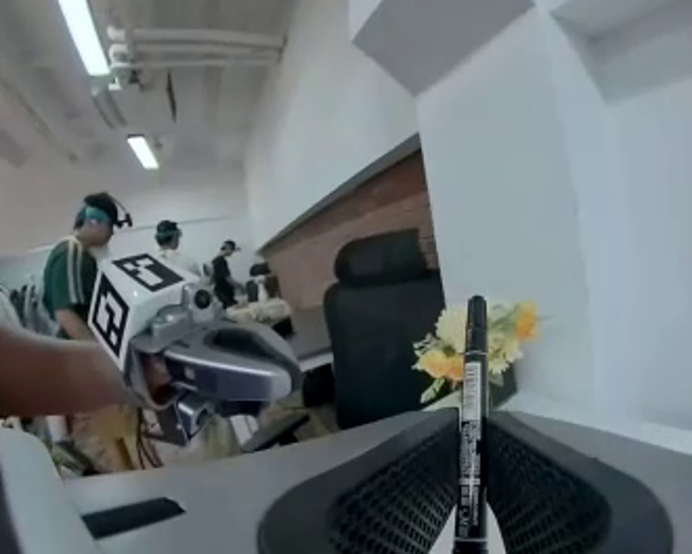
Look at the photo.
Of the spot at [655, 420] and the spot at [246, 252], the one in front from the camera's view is the spot at [655, 420].
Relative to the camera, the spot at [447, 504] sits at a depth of 97 mm.
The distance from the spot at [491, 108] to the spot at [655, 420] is 756 mm.
